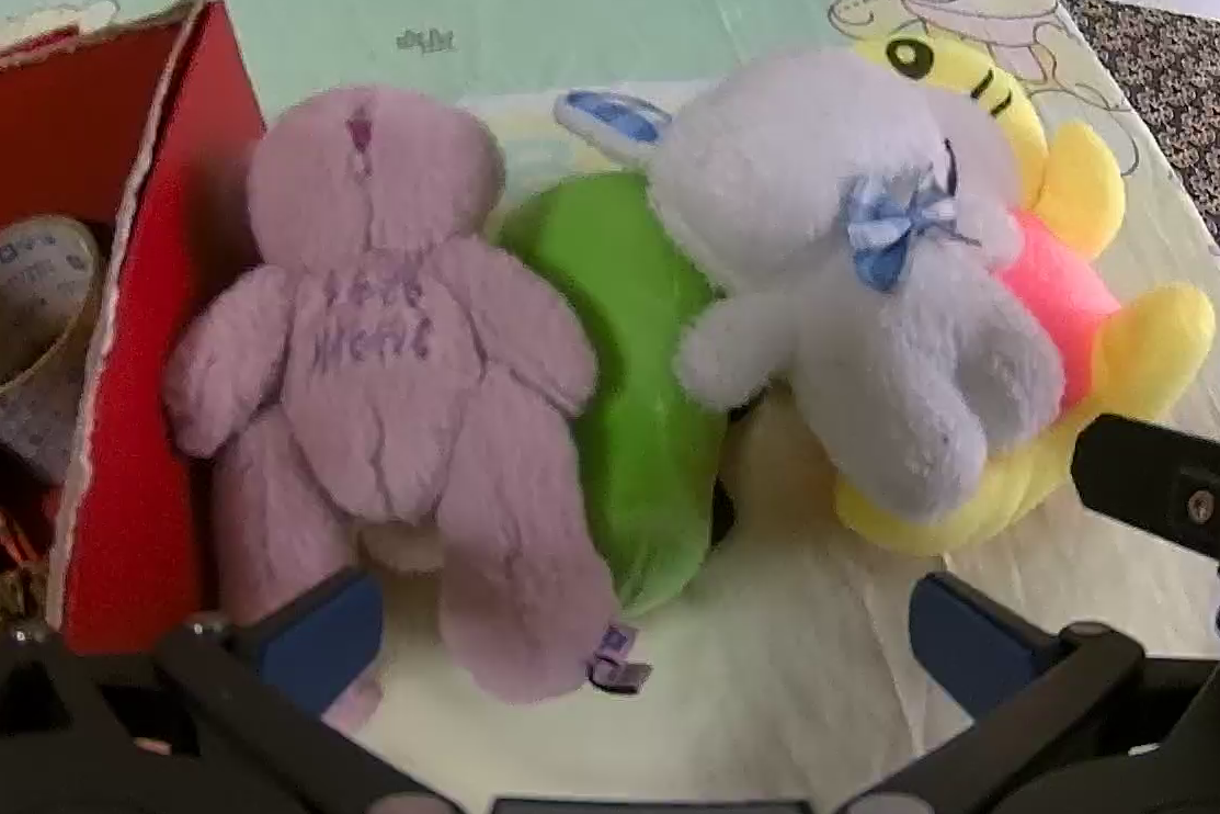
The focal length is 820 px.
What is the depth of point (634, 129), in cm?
25.2
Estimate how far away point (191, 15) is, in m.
0.195
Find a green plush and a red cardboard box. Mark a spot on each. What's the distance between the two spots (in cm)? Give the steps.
Green plush: at (629, 350), depth ≈ 21.2 cm
Red cardboard box: at (136, 262), depth ≈ 15.9 cm
Offset in the image plane ≈ 11.4 cm
Depth offset = 21.2 − 15.9 = 5.3 cm
Distance = √(offset in the image plane² + depth offset²) = √(11.4² + 5.3²) = 12.6 cm
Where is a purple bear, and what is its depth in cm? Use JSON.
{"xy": [399, 361], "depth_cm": 17.7}
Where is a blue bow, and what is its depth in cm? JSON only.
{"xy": [896, 219], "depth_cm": 18.4}
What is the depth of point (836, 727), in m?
0.225
